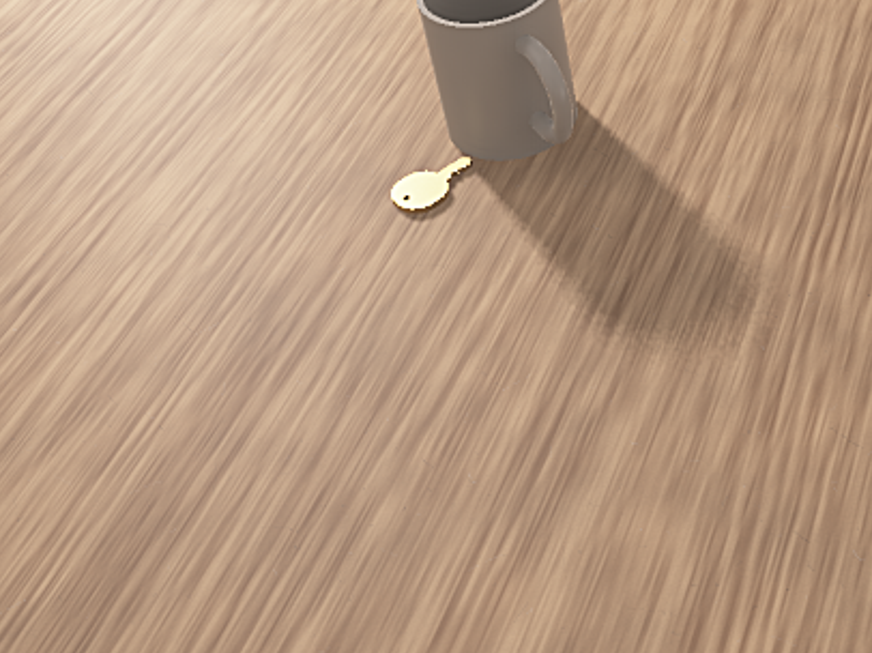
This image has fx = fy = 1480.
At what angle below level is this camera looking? 43°
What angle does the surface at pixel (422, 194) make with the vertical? 89°
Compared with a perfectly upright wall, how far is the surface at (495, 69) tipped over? 0°
